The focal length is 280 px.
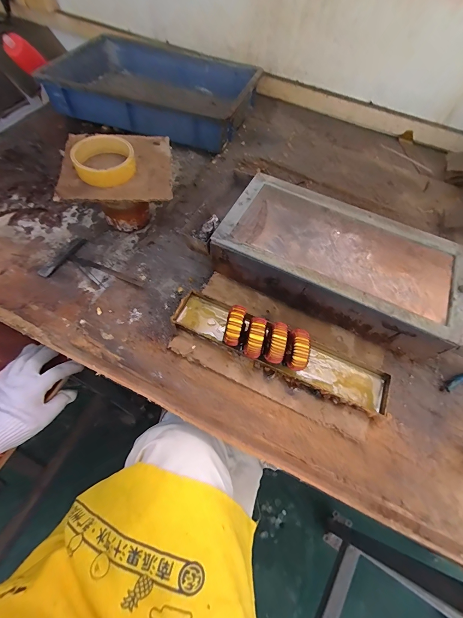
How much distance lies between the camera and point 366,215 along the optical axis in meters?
0.425

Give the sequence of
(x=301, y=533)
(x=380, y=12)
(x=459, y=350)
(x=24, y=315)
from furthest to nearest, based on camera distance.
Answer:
(x=301, y=533), (x=380, y=12), (x=24, y=315), (x=459, y=350)

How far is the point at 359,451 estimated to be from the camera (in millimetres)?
346

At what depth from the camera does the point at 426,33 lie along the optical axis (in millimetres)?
575

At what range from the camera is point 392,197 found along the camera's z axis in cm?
59.4

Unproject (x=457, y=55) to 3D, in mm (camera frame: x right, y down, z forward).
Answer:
(464, -522, 580)

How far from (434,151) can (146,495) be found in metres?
0.923

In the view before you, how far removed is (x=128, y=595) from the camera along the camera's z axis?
305 millimetres

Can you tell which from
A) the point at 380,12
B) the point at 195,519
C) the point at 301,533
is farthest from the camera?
the point at 301,533

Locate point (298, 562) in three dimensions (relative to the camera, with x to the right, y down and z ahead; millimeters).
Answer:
(217, 827, 919)

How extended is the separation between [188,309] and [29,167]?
49.2 centimetres

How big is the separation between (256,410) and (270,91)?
80.7 cm

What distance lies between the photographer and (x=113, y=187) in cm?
41.5

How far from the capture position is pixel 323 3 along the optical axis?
59.5cm

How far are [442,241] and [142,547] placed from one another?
1.832 ft

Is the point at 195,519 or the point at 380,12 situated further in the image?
the point at 380,12

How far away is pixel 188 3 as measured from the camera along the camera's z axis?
707 mm

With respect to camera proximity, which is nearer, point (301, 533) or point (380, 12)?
point (380, 12)

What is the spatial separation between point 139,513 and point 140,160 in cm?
50.6

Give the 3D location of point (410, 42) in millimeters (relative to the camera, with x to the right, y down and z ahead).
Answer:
(378, -561, 594)

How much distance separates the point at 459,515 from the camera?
32.1 cm

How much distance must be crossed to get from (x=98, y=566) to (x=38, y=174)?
0.670m

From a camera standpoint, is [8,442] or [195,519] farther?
[8,442]
